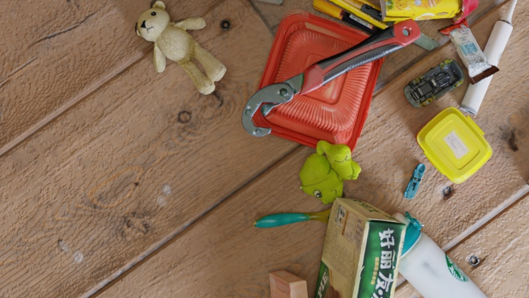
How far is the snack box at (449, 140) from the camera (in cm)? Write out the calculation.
Edges: (432, 118), (478, 170)
Actual size parallel to the image plane ≈ 9.7 cm
Size in pixels = √((478 − 432)² + (170 − 118)²) = 69 px
Focal length ≈ 620 px
Depth = focal length × actual size ÷ size in pixels = 620 × 9.7 ÷ 69 = 87.2 cm
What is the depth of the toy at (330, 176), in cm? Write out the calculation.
Edges: (347, 146), (313, 196)
Actual size parallel to the image plane ≈ 8.6 cm
Size in pixels = √((347 − 313)² + (196 − 146)²) = 60 px
Depth = focal length × actual size ÷ size in pixels = 620 × 8.6 ÷ 60 = 88.9 cm
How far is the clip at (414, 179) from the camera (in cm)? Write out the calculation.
Edges: (423, 163), (407, 199)
Actual size parallel to the image plane ≈ 5.6 cm
Size in pixels = √((423 − 407)² + (199 − 163)²) = 39 px
Depth = focal length × actual size ÷ size in pixels = 620 × 5.6 ÷ 39 = 89.0 cm
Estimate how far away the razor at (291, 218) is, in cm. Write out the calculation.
Edges: (254, 222), (329, 215)
Actual size parallel to the image plane ≈ 10.7 cm
Size in pixels = √((329 − 254)² + (222 − 215)²) = 75 px
Depth = focal length × actual size ÷ size in pixels = 620 × 10.7 ÷ 75 = 88.5 cm
